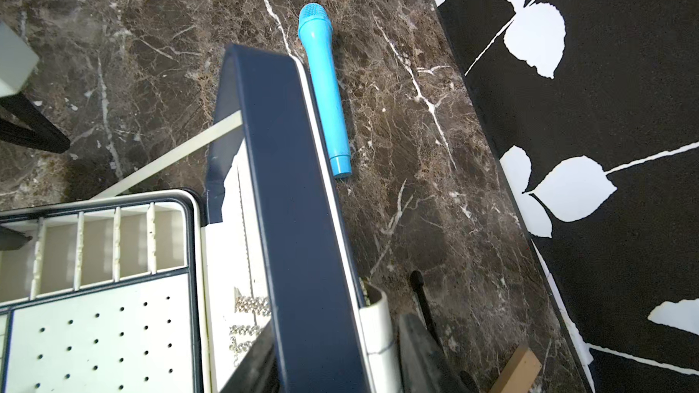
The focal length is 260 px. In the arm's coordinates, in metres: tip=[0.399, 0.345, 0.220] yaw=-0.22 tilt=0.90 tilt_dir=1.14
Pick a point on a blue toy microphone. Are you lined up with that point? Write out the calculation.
Blue toy microphone: at (324, 91)
Where the gripper would land, going straight down: (342, 323)
Error right in the image: about 0.018 m (measured in the arm's xy plane; from this camera angle, the point appears left of the landing spot)
Error up in the image: about 0.237 m
Image right, in the arm's axes = (cos(yaw), sin(yaw)) = (cos(-0.22), sin(-0.22)) = (0.976, -0.218)
Image up, in the arm's axes = (-sin(yaw), cos(yaw)) = (0.218, 0.976)
Move = error right * image right + error up * image up = 0.018 * (0.976, -0.218) + 0.237 * (0.218, 0.976) = (0.069, 0.227) m
Goal = tip + move = (0.399, 0.345) + (0.069, 0.227) = (0.468, 0.572) m
Length of the move = sqrt(0.069^2 + 0.227^2) = 0.237 m
Lined up (within 0.02 m)? 0.237 >= 0.02, so no
